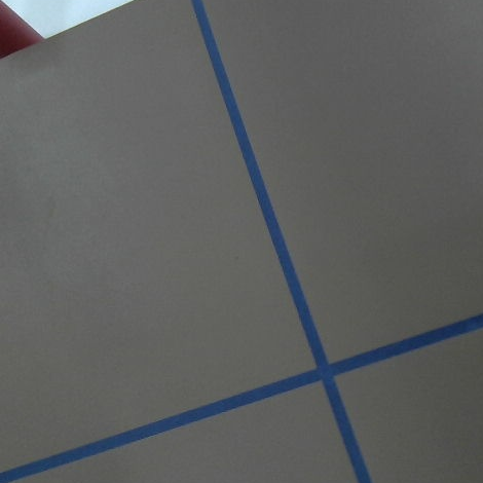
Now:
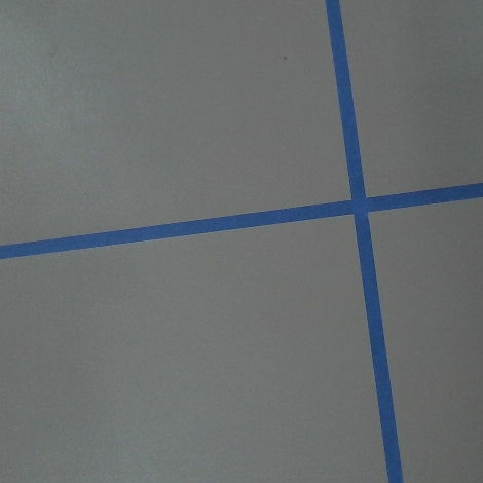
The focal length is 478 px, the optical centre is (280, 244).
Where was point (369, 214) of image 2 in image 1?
[335, 377]
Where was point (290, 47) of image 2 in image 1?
[240, 247]
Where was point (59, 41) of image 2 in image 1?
[55, 277]
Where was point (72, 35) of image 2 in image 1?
[65, 270]
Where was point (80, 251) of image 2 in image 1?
[97, 455]
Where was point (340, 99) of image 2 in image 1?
[290, 282]
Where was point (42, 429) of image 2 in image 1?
out of view
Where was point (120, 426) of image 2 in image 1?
out of view
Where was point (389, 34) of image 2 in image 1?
[319, 220]
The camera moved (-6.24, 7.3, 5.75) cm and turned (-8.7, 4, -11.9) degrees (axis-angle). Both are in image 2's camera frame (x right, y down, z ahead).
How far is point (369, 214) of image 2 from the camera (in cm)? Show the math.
In image 1: (335, 377)
Lens distortion: small
Corrected for the turn = (335, 377) rotated by (8.7, -4, 11.9) degrees = (280, 306)
Parallax in y = 306 − 214 = 92 px
Pixels from centre = 306 − 244 = 62 px
Depth = (focal length × move down − pixels from centre × move ahead) ÷ parallax = (478 × 7.3 − 62 × 5.75) ÷ 92 = (3489.4 − 356.5) ÷ 92 = 3132.9 ÷ 92 = 34.1 cm
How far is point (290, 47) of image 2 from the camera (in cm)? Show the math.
In image 1: (240, 247)
Lens distortion: small
Corrected for the turn = (240, 247) rotated by (8.7, -4, 11.9) degrees = (214, 162)
Parallax in y = 162 − 47 = 115 px
Pixels from centre = 162 − 244 = -82 px
Depth = (focal length × move down − pixels from centre × move ahead) ÷ parallax = (478 × 7.3 − (-82) × 5.75) ÷ 115 = (3489.4 − (-471.5)) ÷ 115 = 3960.9 ÷ 115 = 34.4 cm
